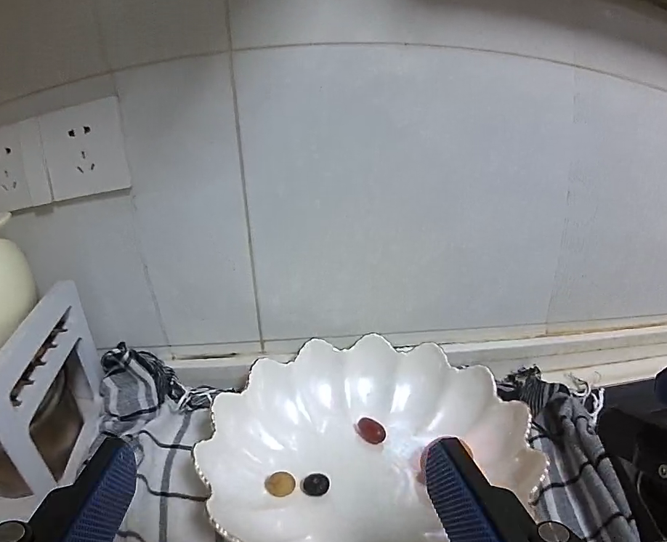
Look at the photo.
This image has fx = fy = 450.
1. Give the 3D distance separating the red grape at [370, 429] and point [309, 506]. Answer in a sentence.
It's about 99 millimeters.
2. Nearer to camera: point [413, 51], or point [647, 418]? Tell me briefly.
Point [647, 418], it seems.
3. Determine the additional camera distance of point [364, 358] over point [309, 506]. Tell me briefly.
About 120 millimeters further away.
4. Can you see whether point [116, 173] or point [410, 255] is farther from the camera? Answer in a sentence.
That's point [410, 255].
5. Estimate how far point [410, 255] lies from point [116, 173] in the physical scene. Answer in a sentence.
I'd say 294 millimeters.
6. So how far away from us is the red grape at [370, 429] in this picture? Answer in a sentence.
It's 403 millimeters away.
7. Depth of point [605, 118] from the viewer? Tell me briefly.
Around 393 millimeters.
